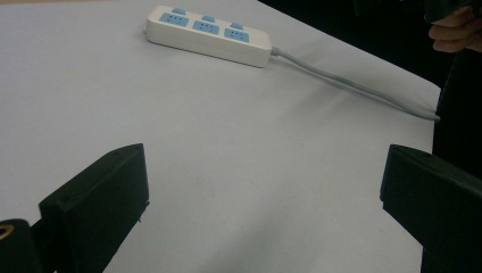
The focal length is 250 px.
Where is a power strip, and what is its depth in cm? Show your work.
Pixel: (183, 30)
Endpoints: (146, 21), (270, 49)
Span in the image = √((270 − 146)² + (49 − 21)²) = 127 px
Physical span ≈ 16.1 cm
Distance = focal length × physical span ÷ span in the image = 250 × 16.1 ÷ 127 = 31.7 cm
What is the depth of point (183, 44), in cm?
32.1
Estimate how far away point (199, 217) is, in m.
0.165
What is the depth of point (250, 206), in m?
0.182
